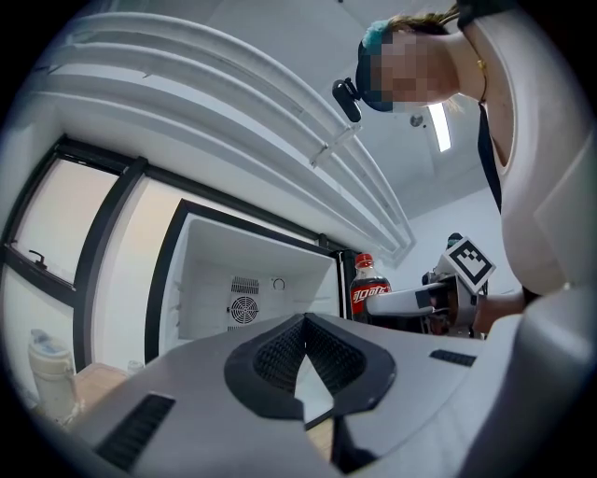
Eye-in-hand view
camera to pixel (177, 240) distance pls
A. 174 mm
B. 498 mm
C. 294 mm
A.

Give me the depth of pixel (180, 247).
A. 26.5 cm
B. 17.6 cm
B.

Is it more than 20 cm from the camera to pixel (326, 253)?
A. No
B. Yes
B.

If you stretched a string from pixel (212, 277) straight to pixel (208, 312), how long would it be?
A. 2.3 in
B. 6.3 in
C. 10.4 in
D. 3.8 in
D.

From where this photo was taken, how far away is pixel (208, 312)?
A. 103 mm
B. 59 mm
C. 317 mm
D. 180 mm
C.

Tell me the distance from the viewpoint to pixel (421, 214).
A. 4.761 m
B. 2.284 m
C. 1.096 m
B.

